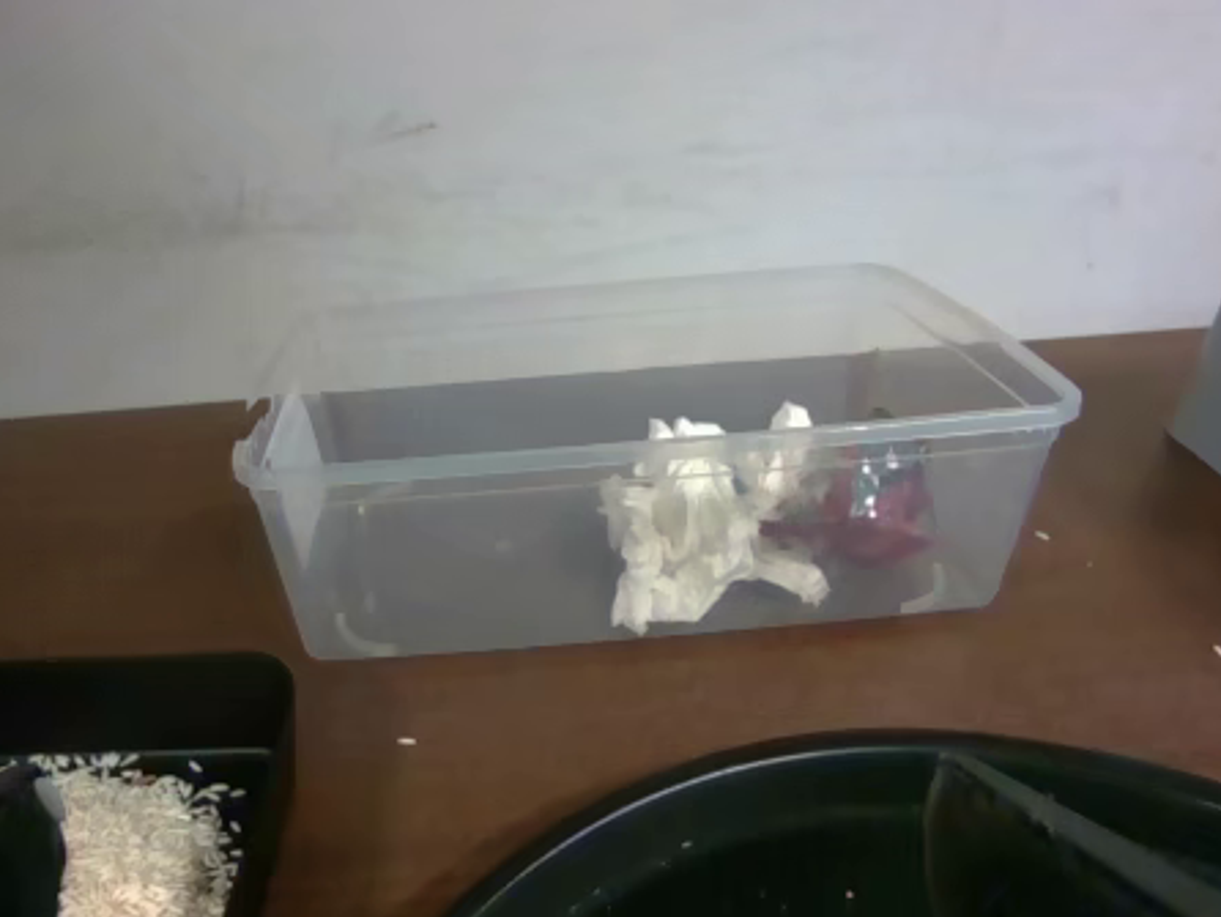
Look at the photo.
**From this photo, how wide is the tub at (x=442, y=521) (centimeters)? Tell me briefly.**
Side to side, the width of the tub at (x=442, y=521) is about 28.8cm.

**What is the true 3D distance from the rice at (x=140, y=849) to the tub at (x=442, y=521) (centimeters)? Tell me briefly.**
Measured point to point, the rice at (x=140, y=849) and the tub at (x=442, y=521) are 14.6cm apart.

